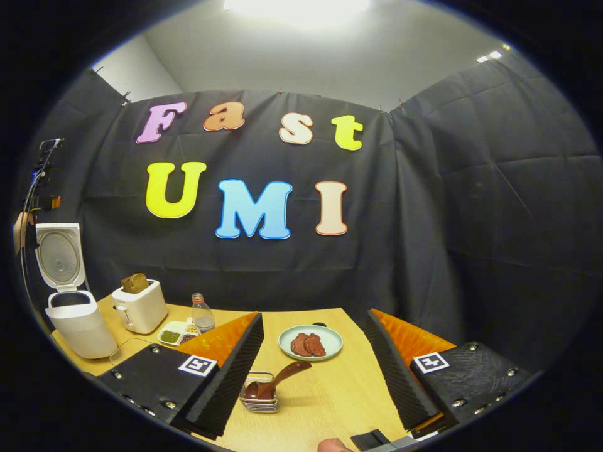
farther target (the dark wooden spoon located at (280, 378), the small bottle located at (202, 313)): the small bottle
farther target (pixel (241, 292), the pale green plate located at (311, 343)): pixel (241, 292)
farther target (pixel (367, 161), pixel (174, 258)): pixel (367, 161)
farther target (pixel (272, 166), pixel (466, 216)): pixel (272, 166)
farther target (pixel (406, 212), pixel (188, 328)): pixel (406, 212)
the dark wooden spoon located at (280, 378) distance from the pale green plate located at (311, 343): 277mm
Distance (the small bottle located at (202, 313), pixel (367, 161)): 1091mm
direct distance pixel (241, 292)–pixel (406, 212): 909mm
